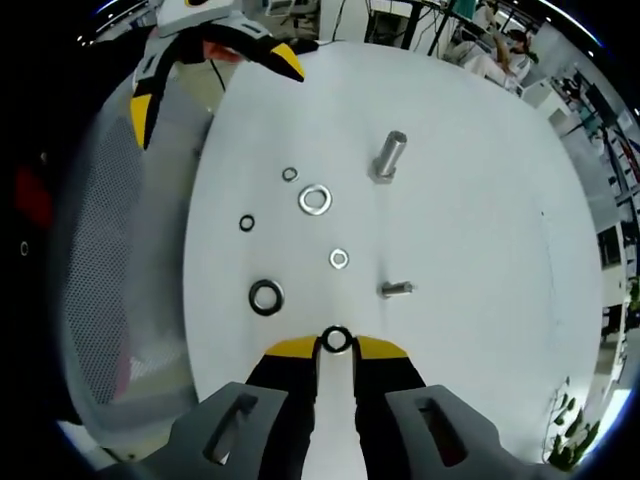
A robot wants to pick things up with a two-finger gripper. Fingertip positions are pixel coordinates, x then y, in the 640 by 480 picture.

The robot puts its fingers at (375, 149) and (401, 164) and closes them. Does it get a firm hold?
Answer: Yes

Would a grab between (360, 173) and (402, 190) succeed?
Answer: No

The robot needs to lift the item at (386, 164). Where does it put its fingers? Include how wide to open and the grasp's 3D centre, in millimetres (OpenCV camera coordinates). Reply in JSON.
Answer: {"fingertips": [[371, 148], [405, 166]], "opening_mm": 40, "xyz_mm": [64, -92, 202]}

